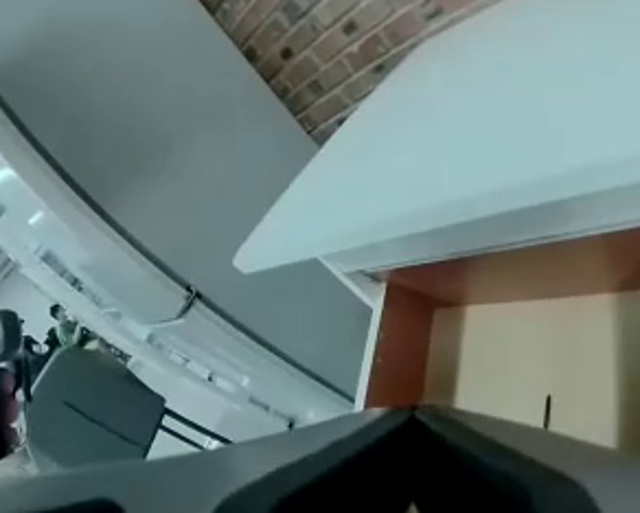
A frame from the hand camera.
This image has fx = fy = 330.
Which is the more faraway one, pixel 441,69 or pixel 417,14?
pixel 417,14
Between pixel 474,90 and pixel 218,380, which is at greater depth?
pixel 218,380
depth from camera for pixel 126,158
580 mm
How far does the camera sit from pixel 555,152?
122 mm
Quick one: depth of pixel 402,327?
377 mm
